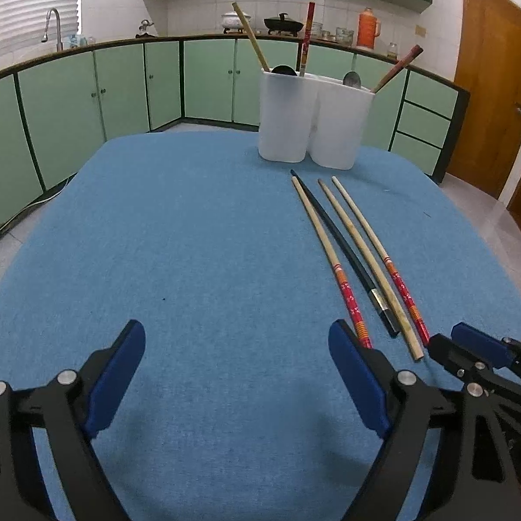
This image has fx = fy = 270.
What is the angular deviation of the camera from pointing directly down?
45 degrees
